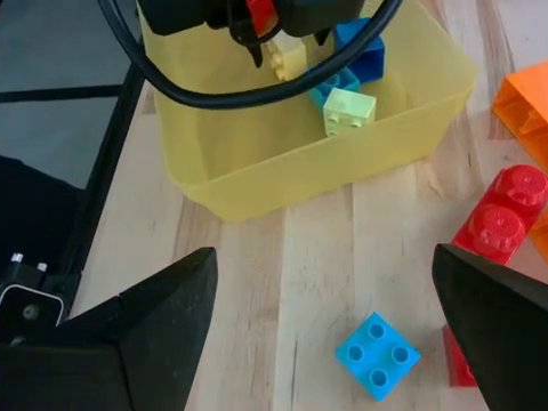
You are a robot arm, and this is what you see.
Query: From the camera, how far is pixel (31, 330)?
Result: It's 22.9cm away.
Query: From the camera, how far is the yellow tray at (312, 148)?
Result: It's 21.0cm away.
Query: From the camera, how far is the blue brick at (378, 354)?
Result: It's 18.8cm away.
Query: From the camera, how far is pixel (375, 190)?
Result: It's 25.4cm away.
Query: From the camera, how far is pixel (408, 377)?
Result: It's 19.8cm away.
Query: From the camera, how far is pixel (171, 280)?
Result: It's 8.4cm away.
